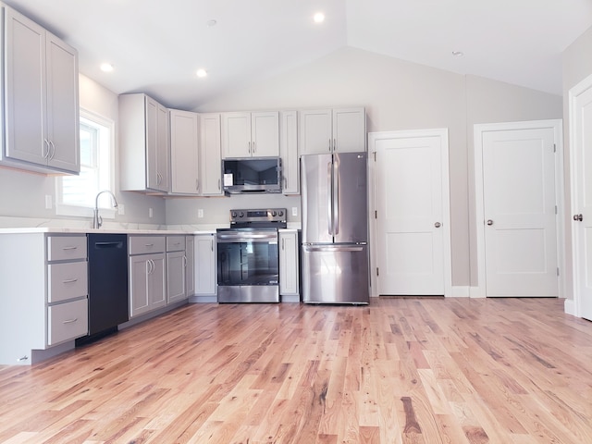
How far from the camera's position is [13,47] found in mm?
2656

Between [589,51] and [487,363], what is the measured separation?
9.16 feet

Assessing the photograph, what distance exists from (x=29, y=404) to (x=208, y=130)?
375cm

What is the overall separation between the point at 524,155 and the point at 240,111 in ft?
11.4

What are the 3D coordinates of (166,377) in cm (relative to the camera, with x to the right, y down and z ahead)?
(-71, 86, 229)

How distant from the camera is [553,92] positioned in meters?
4.74

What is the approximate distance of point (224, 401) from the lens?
1.95m

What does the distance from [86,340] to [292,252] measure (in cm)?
234

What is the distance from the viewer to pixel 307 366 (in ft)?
8.02

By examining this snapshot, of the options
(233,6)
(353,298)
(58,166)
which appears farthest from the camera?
(353,298)

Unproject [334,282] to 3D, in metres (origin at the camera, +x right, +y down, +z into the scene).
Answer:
(0.43, 0.67, 4.61)

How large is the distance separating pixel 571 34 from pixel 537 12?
428 millimetres

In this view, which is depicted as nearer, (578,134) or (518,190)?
(578,134)

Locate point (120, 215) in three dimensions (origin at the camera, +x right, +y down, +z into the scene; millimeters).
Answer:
(-1836, -63, 4355)

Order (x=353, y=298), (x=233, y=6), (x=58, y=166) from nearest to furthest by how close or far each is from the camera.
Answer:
(x=58, y=166)
(x=233, y=6)
(x=353, y=298)

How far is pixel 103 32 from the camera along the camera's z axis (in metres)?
3.38

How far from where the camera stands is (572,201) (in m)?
3.82

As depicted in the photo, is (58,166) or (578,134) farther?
(578,134)

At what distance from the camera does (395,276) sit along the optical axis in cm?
511

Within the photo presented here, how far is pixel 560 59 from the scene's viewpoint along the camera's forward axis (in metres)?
4.09

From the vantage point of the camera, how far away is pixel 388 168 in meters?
5.15

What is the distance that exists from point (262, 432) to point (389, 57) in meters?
4.71

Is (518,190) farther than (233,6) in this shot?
Yes
